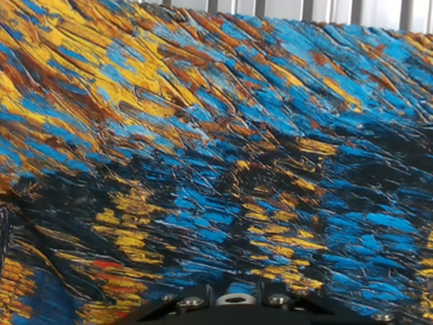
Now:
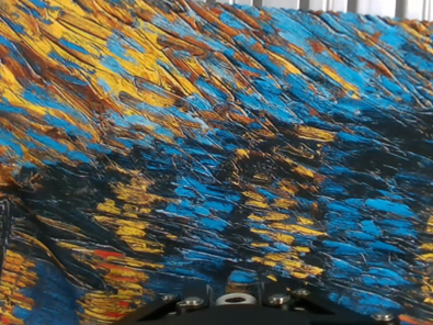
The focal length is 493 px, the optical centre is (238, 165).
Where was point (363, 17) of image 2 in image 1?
[367, 29]
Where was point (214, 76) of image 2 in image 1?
[215, 87]
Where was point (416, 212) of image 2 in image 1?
[417, 227]
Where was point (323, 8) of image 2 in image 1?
[327, 19]
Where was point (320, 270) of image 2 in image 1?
[319, 284]
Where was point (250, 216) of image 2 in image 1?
[250, 229]
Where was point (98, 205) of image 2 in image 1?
[97, 215]
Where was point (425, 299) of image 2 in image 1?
[424, 314]
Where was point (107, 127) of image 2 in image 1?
[107, 137]
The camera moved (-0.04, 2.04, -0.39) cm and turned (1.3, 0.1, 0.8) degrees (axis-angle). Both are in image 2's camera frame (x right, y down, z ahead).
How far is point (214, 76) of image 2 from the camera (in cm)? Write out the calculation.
In image 1: (215, 87)
Lens distortion: small
Without the rotation = (215, 87) rotated by (-1.3, -0.1, -0.8) degrees = (213, 99)
Shift in y = 99 − 76 = 23 px
Pixels from centre = 99 − 165 = -66 px
Depth = (focal length × move down − pixels from centre × move ahead) / shift = (493 × 2.04 − (-66) × (-0.39)) / 23 = (1005.72 − 25.74) / 23 = 979.98 / 23 = 42.6 cm
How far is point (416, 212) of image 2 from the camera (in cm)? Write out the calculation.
In image 1: (417, 227)
Lens distortion: small
Without the rotation = (417, 227) rotated by (-1.3, -0.1, -0.8) degrees = (418, 236)
Shift in y = 236 − 212 = 24 px
Pixels from centre = 236 − 165 = 71 px
Depth = (focal length × move down − pixels from centre × move ahead) / shift = (493 × 2.04 − 71 × (-0.39)) / 24 = (1005.72 − (-27.69)) / 24 = 1033.41 / 24 = 43.1 cm
